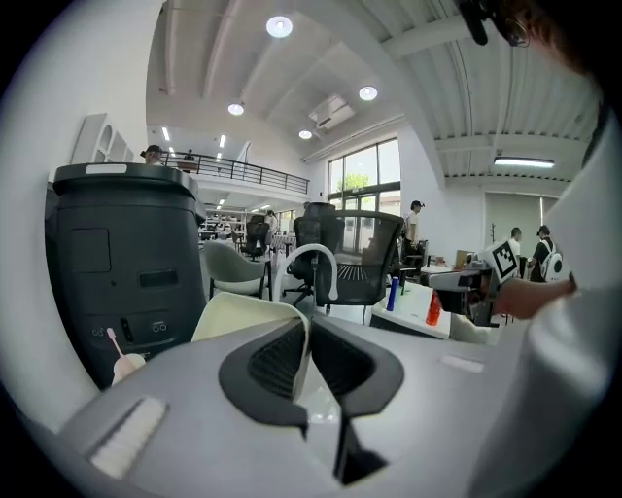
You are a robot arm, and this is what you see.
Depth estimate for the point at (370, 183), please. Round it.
~17 feet
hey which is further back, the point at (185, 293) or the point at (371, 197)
the point at (371, 197)
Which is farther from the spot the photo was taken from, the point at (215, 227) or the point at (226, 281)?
the point at (215, 227)
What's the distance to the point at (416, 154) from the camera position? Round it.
~11 feet
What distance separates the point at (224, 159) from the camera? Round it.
~16 feet
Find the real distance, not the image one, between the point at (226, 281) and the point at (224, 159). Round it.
~20 feet
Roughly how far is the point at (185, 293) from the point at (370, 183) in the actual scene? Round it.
~20 feet
